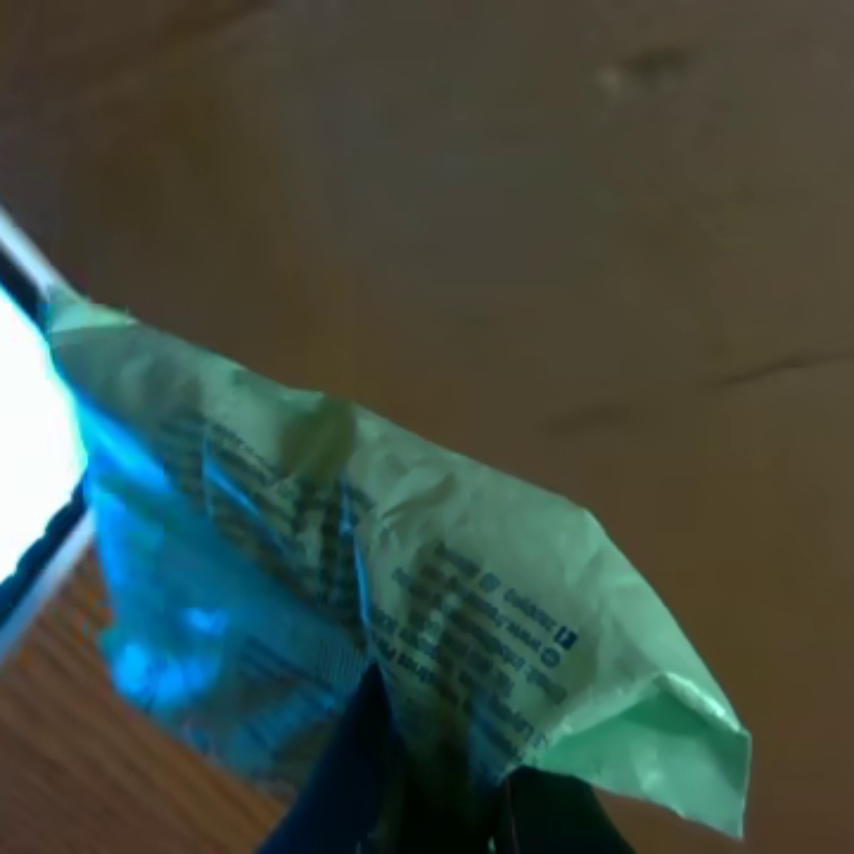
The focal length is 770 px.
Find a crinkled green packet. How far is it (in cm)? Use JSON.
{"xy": [316, 546], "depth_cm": 8.7}
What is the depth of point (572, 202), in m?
0.211
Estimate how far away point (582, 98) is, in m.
0.196
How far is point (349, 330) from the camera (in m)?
0.240
